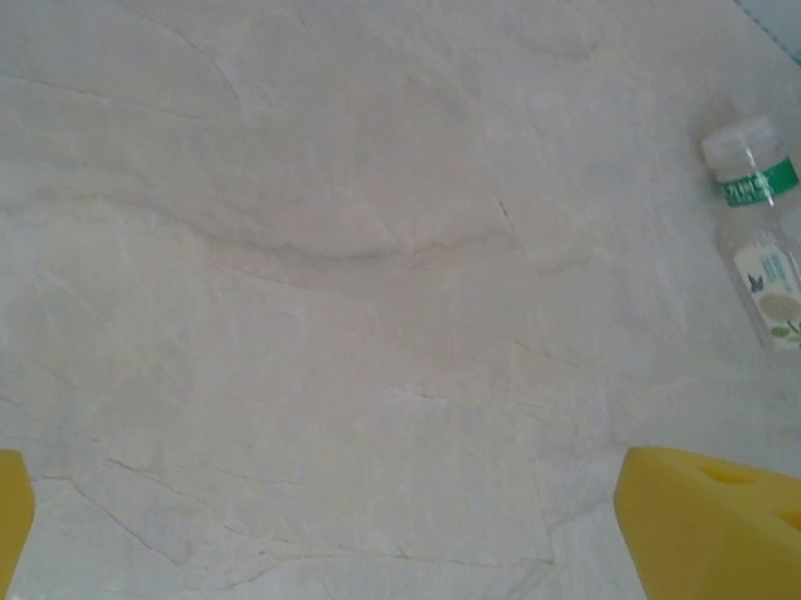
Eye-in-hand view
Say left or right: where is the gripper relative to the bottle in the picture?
Left

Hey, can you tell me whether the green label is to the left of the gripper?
No

